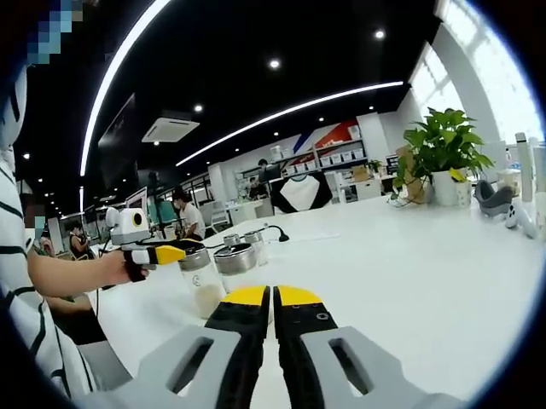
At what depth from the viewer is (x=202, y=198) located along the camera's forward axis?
520.5cm

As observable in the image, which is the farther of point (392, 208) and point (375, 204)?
point (375, 204)

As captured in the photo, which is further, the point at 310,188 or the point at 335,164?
the point at 335,164

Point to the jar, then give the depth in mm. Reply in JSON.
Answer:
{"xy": [235, 262], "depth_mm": 204}

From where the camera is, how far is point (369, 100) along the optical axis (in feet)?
12.15

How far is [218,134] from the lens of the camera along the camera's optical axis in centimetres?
436.7

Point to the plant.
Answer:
[439,158]

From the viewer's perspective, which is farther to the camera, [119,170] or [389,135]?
[389,135]

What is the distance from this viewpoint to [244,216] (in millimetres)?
3560

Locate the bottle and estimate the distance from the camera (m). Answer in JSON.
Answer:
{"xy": [198, 282], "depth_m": 0.240}

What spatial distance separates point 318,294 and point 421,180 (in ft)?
2.06

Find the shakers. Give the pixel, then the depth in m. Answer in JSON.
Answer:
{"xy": [243, 247], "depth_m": 0.230}

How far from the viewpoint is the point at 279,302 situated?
8.4cm

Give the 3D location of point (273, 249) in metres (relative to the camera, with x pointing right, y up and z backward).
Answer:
(0.008, -0.143, -0.564)

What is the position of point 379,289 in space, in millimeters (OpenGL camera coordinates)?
(168, -132, -220)

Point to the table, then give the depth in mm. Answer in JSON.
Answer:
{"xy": [409, 273], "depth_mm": 220}

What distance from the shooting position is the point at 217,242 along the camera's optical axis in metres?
0.85

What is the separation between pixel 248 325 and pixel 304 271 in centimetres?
32.6

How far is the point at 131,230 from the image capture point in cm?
24.7

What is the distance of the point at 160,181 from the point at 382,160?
5.04 meters

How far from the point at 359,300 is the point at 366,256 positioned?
0.15 meters

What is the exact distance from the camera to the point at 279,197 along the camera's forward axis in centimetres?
143.1
